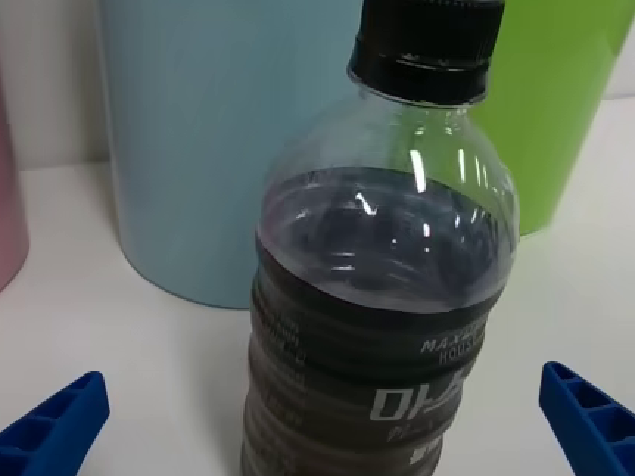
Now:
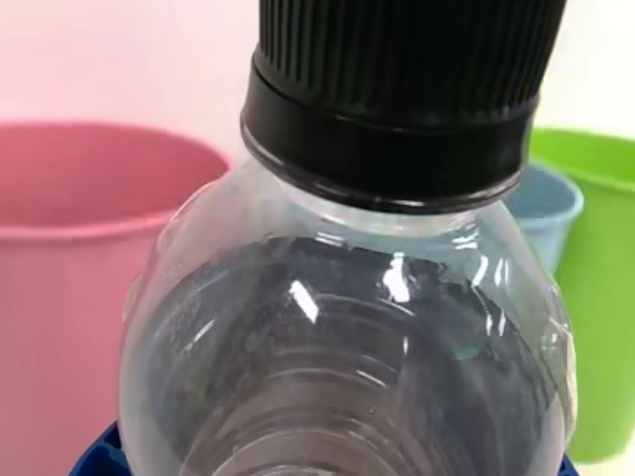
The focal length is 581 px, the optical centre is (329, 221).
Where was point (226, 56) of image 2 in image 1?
out of view
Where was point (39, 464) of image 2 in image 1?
out of view
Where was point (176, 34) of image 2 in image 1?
out of view
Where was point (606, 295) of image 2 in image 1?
[518, 11]
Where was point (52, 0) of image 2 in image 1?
out of view
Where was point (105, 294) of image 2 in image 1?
out of view
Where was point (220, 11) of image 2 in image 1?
out of view
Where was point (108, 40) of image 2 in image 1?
out of view
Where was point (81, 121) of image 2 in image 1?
out of view
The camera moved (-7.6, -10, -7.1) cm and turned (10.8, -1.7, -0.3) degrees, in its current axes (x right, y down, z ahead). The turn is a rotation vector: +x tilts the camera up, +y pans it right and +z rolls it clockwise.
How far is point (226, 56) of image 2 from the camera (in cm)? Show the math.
Match in image 1: out of view, so can't triangulate
Depth by eye ~ 37.7 cm
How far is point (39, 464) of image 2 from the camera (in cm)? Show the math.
Match in image 1: out of view, so can't triangulate
Depth by eye ~ 25.6 cm
